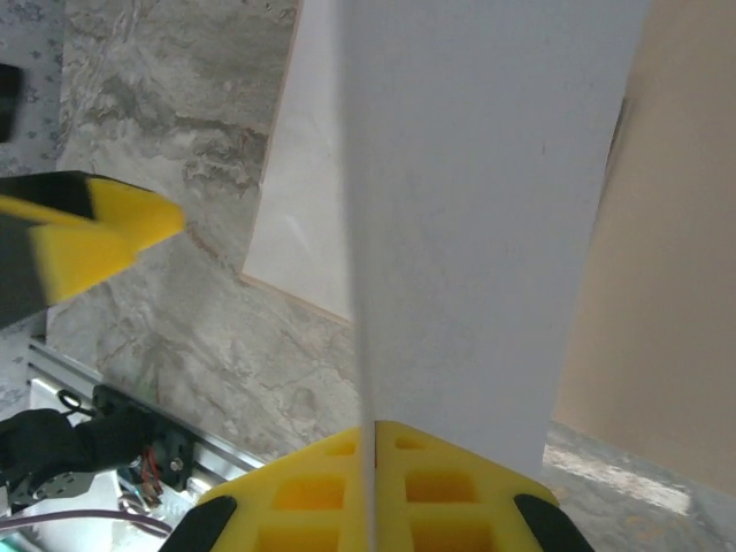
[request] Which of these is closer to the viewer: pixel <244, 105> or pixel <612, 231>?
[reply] Pixel <612, 231> sits closer.
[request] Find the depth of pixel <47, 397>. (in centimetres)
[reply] I'd say 67.8 cm.
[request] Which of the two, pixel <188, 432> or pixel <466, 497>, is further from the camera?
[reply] Looks like pixel <188, 432>.
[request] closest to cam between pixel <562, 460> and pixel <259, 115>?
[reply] pixel <562, 460>
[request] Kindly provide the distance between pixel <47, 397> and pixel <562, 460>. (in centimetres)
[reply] Around 73.1 cm.
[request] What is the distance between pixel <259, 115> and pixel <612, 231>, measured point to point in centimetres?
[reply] 32.7 cm or so.
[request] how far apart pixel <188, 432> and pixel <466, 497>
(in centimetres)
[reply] I'd say 50.1 cm.
